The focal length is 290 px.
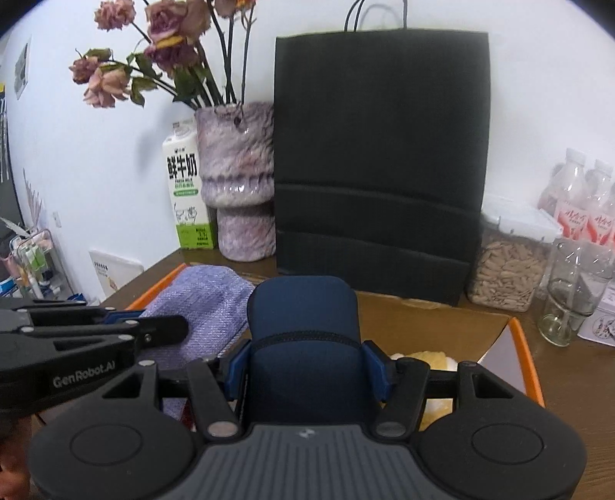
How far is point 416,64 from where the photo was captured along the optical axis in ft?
0.72

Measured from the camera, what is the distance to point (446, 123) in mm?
237

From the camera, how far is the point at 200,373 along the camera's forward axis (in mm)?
83

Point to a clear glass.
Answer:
(573,292)

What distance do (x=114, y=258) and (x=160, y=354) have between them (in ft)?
3.01

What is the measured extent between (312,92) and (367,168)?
0.369 feet

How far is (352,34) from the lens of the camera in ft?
0.76

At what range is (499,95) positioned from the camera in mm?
269

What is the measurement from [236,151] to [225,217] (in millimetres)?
109

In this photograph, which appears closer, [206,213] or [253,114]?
[253,114]

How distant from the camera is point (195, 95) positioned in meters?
0.33

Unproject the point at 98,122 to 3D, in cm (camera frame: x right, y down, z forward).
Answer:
(-62.7, -46.4, 58.5)

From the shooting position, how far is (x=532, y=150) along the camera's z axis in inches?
11.18

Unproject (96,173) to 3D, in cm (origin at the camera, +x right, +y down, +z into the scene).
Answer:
(-69.0, -33.9, 69.5)

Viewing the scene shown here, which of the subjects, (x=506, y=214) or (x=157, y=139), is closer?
(x=506, y=214)

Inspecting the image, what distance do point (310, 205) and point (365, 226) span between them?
7.4 centimetres

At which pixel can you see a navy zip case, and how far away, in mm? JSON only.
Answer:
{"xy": [304, 327], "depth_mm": 135}

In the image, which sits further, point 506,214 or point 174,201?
point 174,201

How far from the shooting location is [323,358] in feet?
0.39
